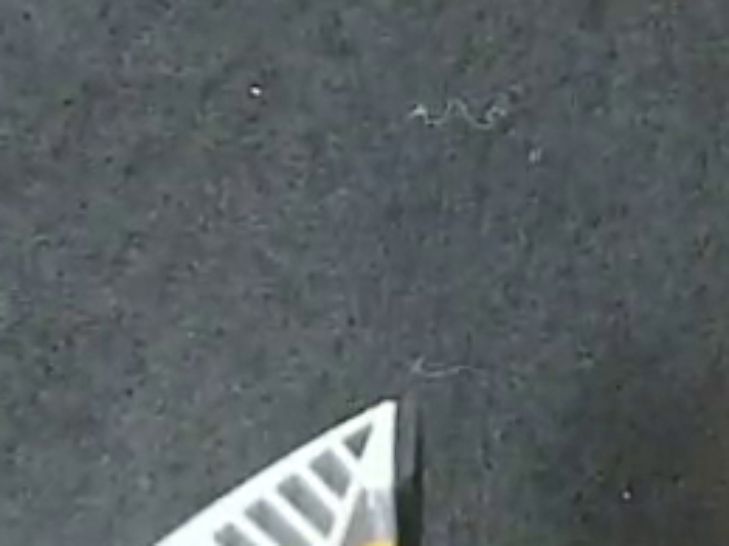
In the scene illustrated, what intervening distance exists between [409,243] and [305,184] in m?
0.017

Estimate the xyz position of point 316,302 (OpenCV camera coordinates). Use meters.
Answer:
(-0.006, 0.004, 0.176)

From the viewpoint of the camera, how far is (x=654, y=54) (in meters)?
0.177

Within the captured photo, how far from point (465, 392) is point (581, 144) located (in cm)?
3.8

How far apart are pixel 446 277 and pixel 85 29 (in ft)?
0.199

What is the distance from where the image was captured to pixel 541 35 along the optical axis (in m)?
0.178

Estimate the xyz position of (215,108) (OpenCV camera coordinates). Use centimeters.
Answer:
(-2.1, -2.3, 17.9)

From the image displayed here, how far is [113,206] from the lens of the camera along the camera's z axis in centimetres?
17.9

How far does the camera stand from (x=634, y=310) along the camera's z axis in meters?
0.173

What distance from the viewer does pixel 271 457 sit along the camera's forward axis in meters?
0.174

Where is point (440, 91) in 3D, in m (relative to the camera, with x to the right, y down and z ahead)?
(0.011, -0.025, 0.178)

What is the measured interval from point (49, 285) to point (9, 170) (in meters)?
0.017

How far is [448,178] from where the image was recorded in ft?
0.579

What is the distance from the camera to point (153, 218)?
17.8cm

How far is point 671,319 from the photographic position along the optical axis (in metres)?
0.173

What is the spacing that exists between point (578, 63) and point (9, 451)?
0.307 ft

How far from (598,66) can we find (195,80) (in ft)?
0.184

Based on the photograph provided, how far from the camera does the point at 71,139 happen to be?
0.180 metres
